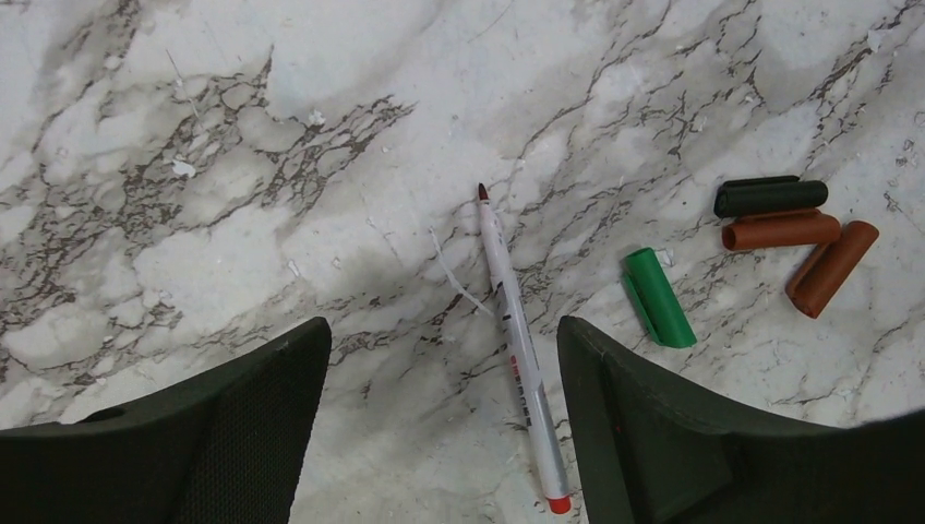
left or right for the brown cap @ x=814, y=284 right
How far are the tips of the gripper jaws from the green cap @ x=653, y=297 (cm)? 8.7 cm
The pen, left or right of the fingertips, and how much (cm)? right by 3.4 cm
